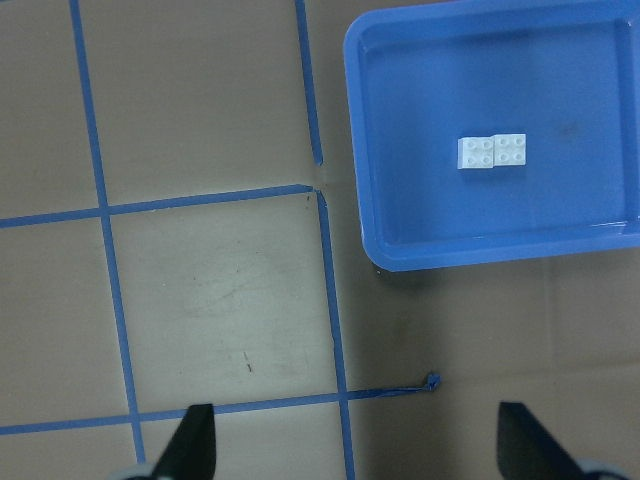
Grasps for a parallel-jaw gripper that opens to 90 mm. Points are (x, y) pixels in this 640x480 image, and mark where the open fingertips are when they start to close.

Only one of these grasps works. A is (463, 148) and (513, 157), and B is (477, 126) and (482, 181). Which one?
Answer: B

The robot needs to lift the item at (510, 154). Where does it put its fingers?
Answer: [[487, 127], [488, 178]]

